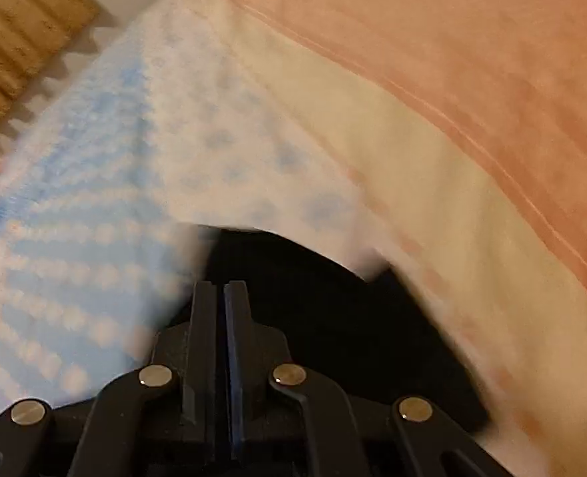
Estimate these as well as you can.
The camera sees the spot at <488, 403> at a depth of 18.3 cm.
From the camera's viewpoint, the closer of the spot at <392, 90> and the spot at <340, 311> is the spot at <340, 311>.
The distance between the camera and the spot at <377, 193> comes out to 26.9 cm.
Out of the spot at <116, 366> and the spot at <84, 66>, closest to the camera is the spot at <116, 366>.
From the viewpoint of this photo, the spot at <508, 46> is 25.9 cm away.
